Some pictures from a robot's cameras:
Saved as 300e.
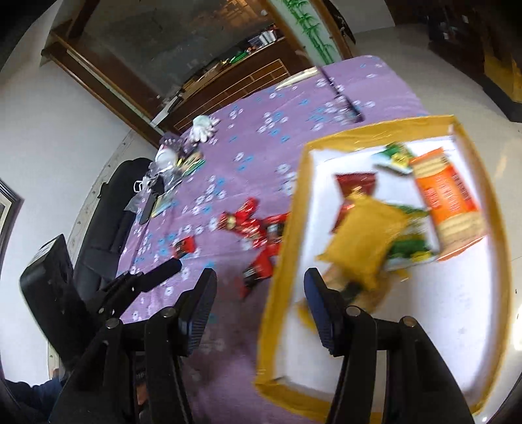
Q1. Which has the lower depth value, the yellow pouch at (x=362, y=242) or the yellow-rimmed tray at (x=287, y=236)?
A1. The yellow pouch

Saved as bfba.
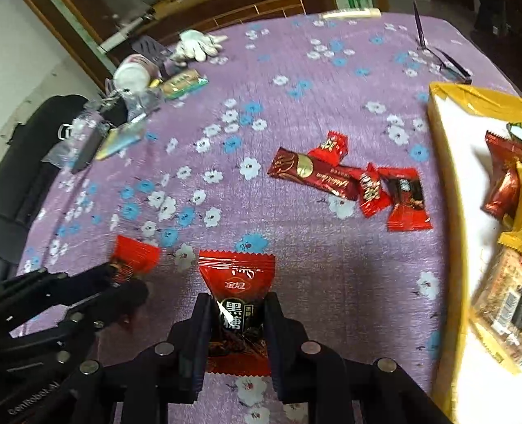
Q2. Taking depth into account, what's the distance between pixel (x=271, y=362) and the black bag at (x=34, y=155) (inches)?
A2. Approximately 57.7 in

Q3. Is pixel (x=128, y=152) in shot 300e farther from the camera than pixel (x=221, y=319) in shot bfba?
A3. Yes

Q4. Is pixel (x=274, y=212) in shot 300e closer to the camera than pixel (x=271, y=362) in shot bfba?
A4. No

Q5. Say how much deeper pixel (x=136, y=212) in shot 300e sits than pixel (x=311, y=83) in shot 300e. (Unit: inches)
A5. Approximately 28.1 in

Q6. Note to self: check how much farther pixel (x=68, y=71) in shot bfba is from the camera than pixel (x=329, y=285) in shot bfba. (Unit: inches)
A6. Approximately 39.6 in

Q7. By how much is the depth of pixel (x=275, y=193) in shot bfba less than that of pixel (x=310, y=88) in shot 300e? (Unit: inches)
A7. 7.8 in

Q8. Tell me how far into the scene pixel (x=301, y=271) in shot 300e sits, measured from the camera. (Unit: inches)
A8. Approximately 8.9 in

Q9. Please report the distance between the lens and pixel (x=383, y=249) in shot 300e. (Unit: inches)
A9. Approximately 5.6 in

